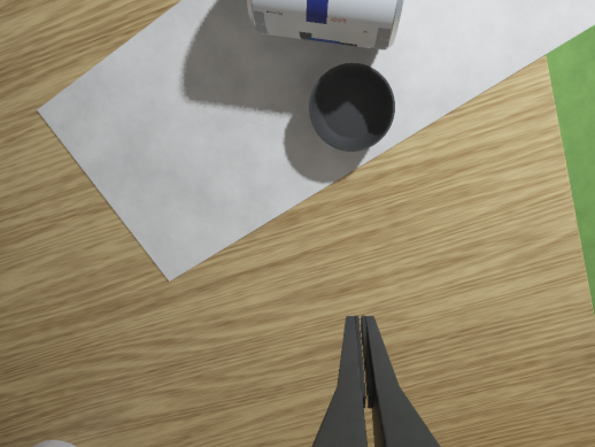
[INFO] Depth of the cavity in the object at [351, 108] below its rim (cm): 2.4
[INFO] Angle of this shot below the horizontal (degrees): 71
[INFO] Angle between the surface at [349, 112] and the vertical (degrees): 90
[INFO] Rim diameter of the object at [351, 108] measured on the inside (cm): 6.9
